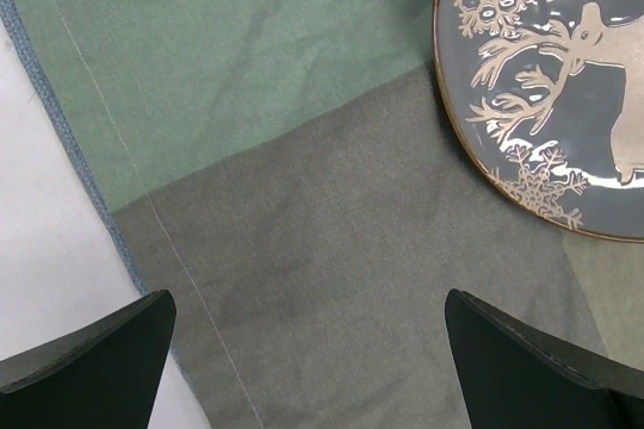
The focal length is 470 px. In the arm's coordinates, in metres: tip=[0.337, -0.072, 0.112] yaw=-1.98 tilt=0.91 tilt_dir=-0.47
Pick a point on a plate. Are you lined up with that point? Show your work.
Plate: pixel (563, 53)
Going straight down, the gripper lands at: (297, 286)
Error right in the image ≈ 0.135 m
Error up in the image ≈ 0.118 m
Image right, in the arm's axes = (cos(yaw), sin(yaw)) = (cos(-1.98), sin(-1.98)) = (-0.398, -0.917)
Image up, in the arm's axes = (-sin(yaw), cos(yaw)) = (0.917, -0.398)
Move = error right × image right + error up × image up = 0.135 × (-0.398, -0.917) + 0.118 × (0.917, -0.398) = (0.054, -0.171) m
Target = tip + move = (0.337, -0.072) + (0.054, -0.171) = (0.391, -0.243) m
Length of the move = √(0.054² + (-0.171)²) = 0.179 m
Lined up (within 0.02 m)? 0.179 ≥ 0.02, so no
